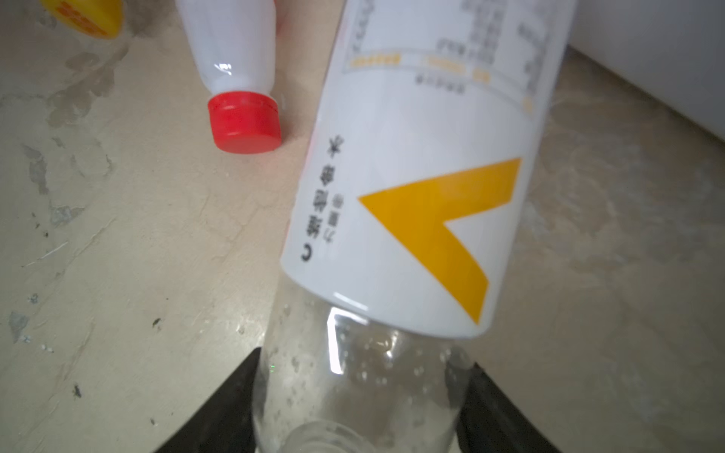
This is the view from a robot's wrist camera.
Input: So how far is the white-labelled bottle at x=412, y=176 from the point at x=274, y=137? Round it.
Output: About 9 cm.
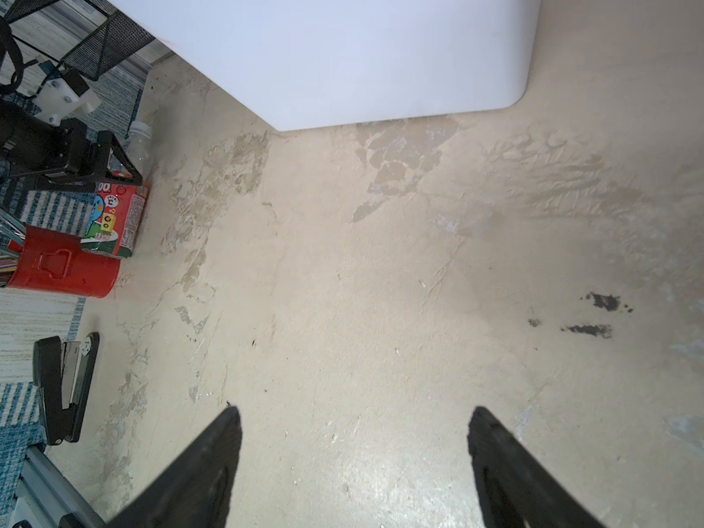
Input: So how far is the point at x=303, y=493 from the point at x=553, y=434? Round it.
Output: About 19 cm.
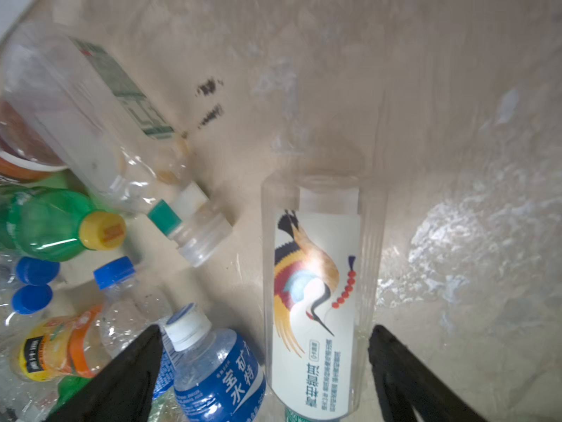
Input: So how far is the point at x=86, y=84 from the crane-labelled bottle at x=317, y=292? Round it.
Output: About 18 cm.
